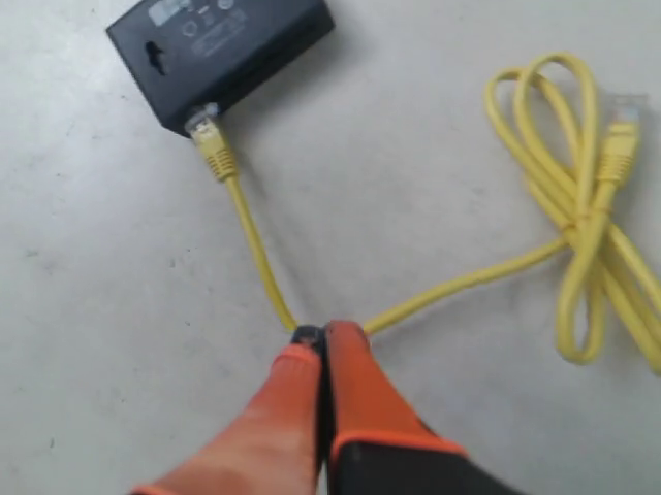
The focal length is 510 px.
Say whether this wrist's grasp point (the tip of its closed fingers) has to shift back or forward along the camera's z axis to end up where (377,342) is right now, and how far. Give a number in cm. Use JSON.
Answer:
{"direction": "forward", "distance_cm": 9.1}

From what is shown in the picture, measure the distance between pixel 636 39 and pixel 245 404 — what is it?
216mm

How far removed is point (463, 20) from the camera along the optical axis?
0.212 metres

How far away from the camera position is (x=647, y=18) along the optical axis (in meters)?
0.198

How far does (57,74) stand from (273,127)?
11.6cm

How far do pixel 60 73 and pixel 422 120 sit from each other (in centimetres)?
17.8

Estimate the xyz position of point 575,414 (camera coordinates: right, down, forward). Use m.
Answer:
(0.093, 0.071, 0.194)

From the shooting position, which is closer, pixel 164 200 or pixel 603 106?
pixel 603 106

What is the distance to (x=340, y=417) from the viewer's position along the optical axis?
0.261ft

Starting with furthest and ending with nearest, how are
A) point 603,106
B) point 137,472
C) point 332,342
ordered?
point 137,472
point 603,106
point 332,342

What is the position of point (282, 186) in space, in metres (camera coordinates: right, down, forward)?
(-0.020, -0.018, 0.223)

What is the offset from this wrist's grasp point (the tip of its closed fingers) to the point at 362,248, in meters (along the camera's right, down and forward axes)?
(0.014, -0.023, 0.094)

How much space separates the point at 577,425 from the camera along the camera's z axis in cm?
19.3

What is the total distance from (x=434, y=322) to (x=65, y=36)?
0.728ft

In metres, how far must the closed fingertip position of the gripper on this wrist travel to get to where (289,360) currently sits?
0.026

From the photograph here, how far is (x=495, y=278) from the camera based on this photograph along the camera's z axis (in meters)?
0.188

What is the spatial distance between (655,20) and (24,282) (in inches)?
11.71

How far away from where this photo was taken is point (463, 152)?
0.208 meters

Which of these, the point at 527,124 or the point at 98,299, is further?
the point at 98,299

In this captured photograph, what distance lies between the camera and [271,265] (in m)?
0.222

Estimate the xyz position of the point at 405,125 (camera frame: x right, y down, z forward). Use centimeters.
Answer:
(3.2, -4.2, 21.4)

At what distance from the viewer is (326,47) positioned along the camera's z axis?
0.223 m

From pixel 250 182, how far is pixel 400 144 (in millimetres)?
68

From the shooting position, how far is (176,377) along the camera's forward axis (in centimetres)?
22.9

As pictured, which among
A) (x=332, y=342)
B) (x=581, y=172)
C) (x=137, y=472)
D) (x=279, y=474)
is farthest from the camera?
(x=137, y=472)

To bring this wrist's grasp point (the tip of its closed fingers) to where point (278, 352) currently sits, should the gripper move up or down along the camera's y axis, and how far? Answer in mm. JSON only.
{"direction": "down", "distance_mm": 23}

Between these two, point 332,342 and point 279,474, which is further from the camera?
point 332,342
